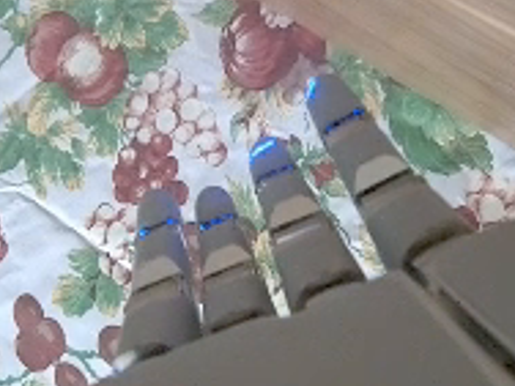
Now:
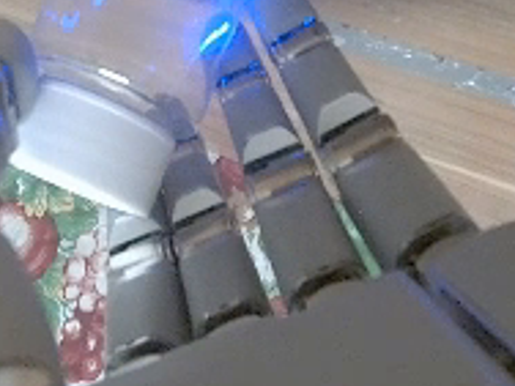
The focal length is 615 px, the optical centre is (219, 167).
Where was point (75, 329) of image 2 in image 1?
[130, 157]
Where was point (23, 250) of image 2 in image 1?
[89, 79]
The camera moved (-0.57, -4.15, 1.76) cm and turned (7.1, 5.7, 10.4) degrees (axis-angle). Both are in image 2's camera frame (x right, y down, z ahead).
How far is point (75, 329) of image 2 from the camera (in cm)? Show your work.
Match in image 1: (130, 157)
Lens distortion: small, but non-square pixels can throw off triangulation
Depth by eye: about 45.6 cm
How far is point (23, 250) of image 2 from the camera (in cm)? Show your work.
Match in image 1: (89, 79)
Lens distortion: small, but non-square pixels can throw off triangulation
Depth by eye: about 47.8 cm
